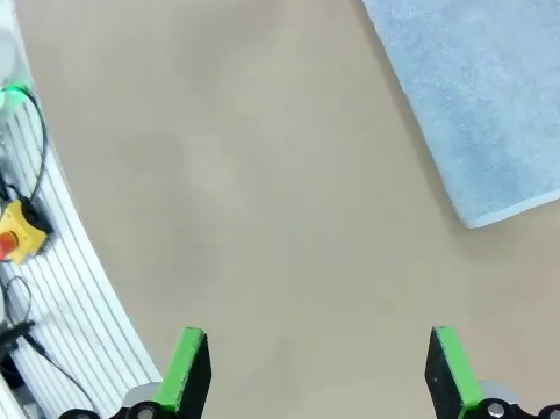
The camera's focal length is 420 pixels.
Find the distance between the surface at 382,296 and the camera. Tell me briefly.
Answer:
The depth of the surface at 382,296 is 339 mm.
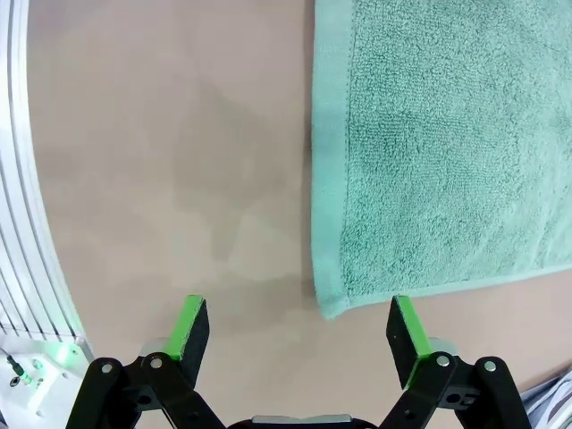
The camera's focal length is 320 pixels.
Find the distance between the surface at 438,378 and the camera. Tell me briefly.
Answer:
The depth of the surface at 438,378 is 81 mm.
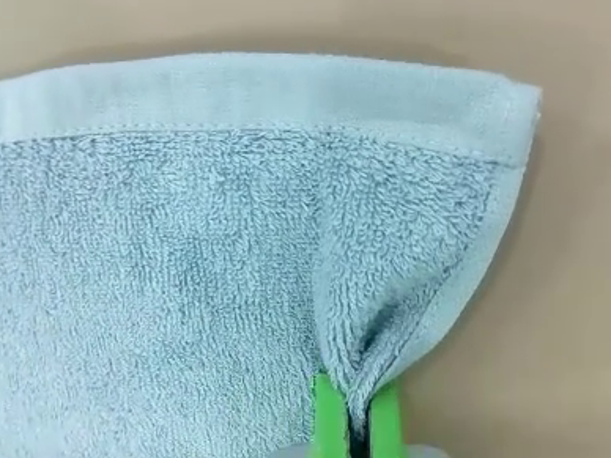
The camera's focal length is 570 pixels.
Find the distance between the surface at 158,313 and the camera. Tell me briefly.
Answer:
The depth of the surface at 158,313 is 145 mm.
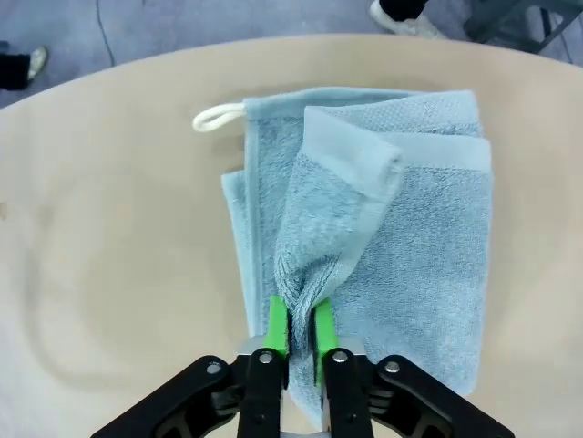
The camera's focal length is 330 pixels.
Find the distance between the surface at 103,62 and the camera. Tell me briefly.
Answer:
The depth of the surface at 103,62 is 1096 mm.
